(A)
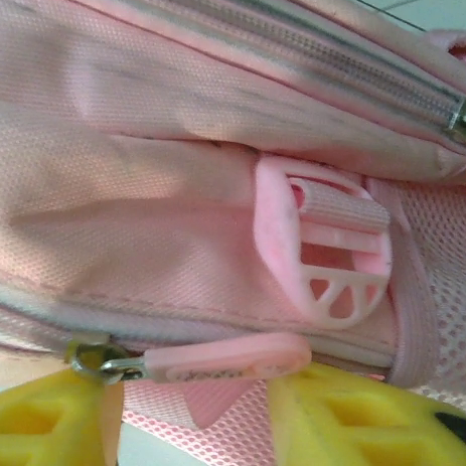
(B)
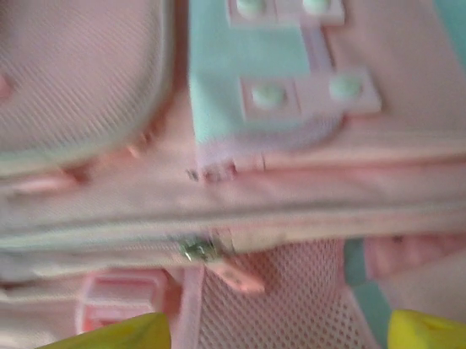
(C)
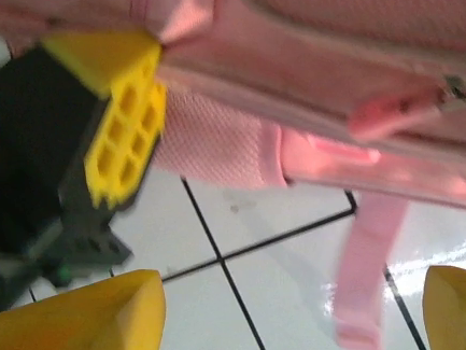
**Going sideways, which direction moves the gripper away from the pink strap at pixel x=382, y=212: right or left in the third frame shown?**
Left.

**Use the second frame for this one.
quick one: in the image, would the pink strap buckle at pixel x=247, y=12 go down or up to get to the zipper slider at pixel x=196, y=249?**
Down.

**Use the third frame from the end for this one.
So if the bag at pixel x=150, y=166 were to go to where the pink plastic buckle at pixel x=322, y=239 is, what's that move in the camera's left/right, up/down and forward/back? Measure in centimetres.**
Right by 3.7 centimeters, then down by 1.5 centimeters, then forward by 0.7 centimeters.

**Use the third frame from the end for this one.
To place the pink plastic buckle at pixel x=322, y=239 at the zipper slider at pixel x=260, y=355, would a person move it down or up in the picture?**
Down.

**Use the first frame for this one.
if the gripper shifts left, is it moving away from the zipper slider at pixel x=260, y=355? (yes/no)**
Yes.

